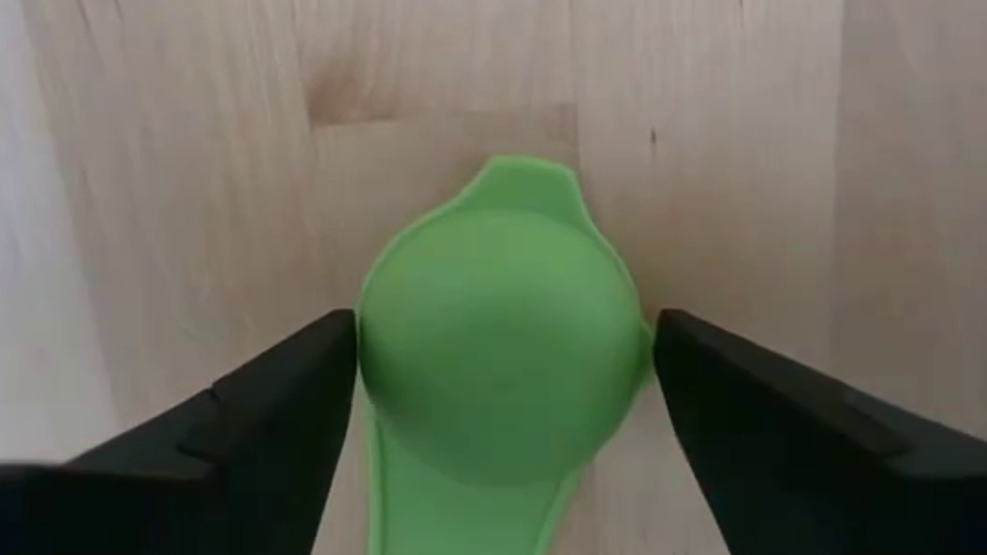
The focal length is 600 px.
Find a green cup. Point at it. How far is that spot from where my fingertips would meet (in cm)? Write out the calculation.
Where the fingertips would meet: pixel (517, 338), depth ≈ 10.9 cm
Green cup: pixel (500, 346), depth ≈ 9.6 cm
Ahead = object depth − fingertip depth = 9.6 − 10.9 = -1.3 cm
Right of the fingertips ≈ -0.4 cm
Down from the fingertips ≈ -0.1 cm
Total distance = √(ahead² + right² + down²) = √((-1.3)² + (-0.4)² + (-0.1)²) = 1.4 cm
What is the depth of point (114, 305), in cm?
11.3
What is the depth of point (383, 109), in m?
0.105
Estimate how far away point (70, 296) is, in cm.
11.3
